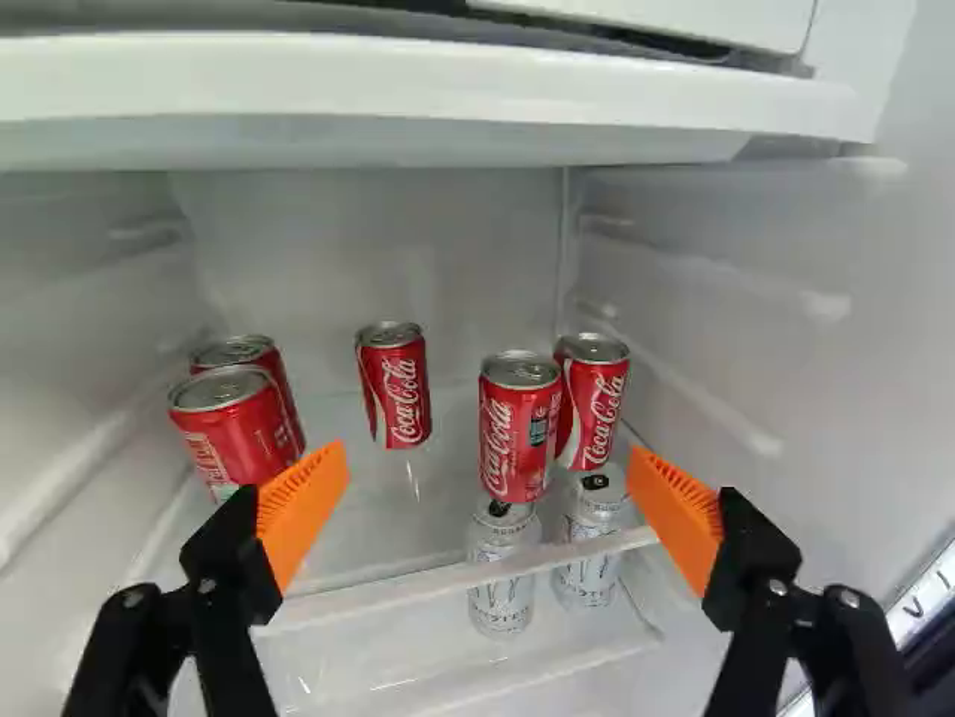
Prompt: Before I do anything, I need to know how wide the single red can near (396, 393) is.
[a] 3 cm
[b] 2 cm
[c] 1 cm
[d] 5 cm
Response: [d] 5 cm

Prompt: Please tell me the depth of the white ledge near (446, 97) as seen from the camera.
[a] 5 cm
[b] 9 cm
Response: [b] 9 cm

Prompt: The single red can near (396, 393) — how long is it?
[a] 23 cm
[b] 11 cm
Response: [b] 11 cm

